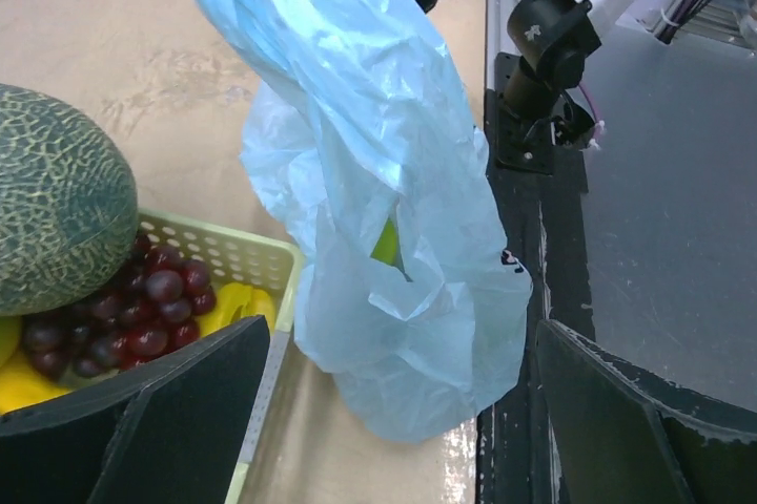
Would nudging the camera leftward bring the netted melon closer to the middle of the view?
yes
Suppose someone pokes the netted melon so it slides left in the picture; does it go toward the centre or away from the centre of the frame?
away from the centre
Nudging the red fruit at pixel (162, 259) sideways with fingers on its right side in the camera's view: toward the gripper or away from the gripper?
away from the gripper
